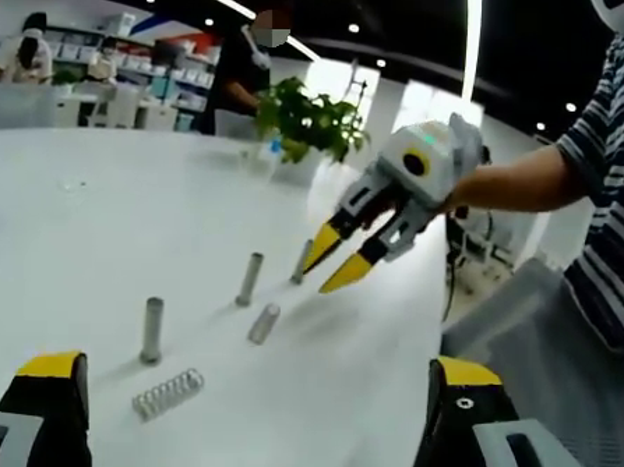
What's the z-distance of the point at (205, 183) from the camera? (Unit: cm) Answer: The depth is 63.0 cm.
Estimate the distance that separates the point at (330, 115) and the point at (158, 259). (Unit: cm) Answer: Around 70.2 cm.
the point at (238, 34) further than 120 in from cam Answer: No
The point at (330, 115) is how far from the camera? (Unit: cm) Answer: The depth is 84.2 cm.
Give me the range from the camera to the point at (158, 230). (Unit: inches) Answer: Somewhere near 14.3 in.
